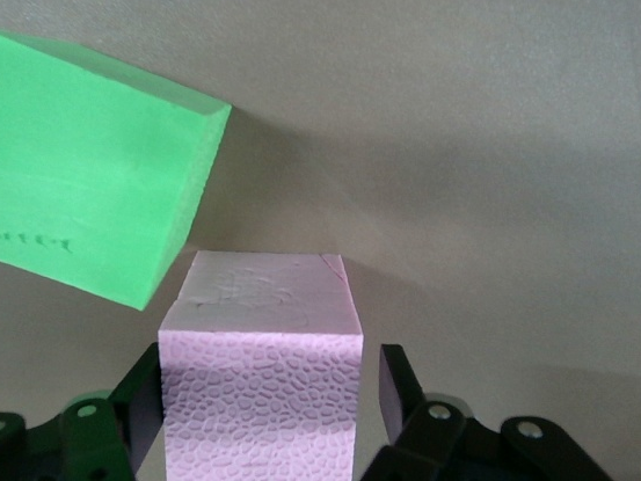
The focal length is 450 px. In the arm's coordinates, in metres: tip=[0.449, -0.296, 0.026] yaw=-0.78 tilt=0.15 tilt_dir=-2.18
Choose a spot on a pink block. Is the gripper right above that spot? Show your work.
Pink block: at (259, 354)
Spot straight below the gripper: (275, 377)
Offset right in the image ≈ -0.003 m
Offset up in the image ≈ 0.028 m
Image right, in the arm's axes = (cos(yaw), sin(yaw)) = (cos(-0.78), sin(-0.78)) = (0.711, -0.703)
Image up, in the arm's axes = (-sin(yaw), cos(yaw)) = (0.703, 0.711)
Move = offset right * image right + offset up * image up = -0.003 * (0.711, -0.703) + 0.028 * (0.703, 0.711) = (0.018, 0.022) m
Target = tip + move = (0.449, -0.296) + (0.018, 0.022) = (0.467, -0.274) m
Distance to move = sqrt(0.018^2 + 0.022^2) = 0.028 m
Lined up (within 0.02 m)? 0.028 >= 0.02, so no
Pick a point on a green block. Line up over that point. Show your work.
Green block: at (73, 197)
Spot straight below the gripper: (275, 377)
Offset right in the image ≈ -0.051 m
Offset up in the image ≈ 0.074 m
Image right, in the arm's axes = (cos(yaw), sin(yaw)) = (cos(-0.78), sin(-0.78)) = (0.711, -0.703)
Image up, in the arm's axes = (-sin(yaw), cos(yaw)) = (0.703, 0.711)
Move = offset right * image right + offset up * image up = -0.051 * (0.711, -0.703) + 0.074 * (0.703, 0.711) = (0.016, 0.088) m
Target = tip + move = (0.449, -0.296) + (0.016, 0.088) = (0.465, -0.208) m
Distance to move = sqrt(0.016^2 + 0.088^2) = 0.089 m
Lined up to begin with (within 0.02 m)? 0.089 >= 0.02, so no
